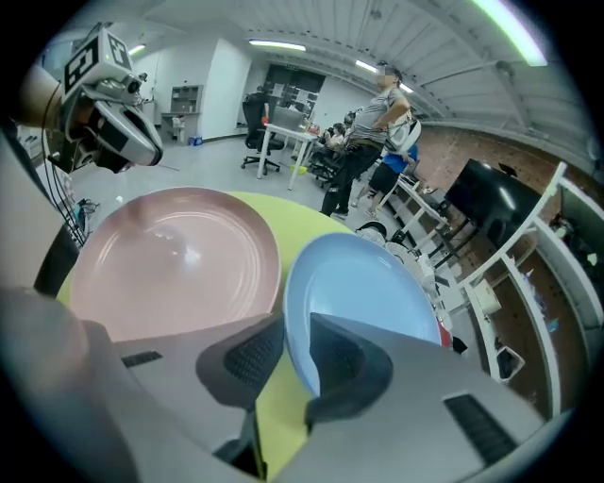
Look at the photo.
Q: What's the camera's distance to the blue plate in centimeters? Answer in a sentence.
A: In camera coordinates, the blue plate has a depth of 21.1 centimetres.
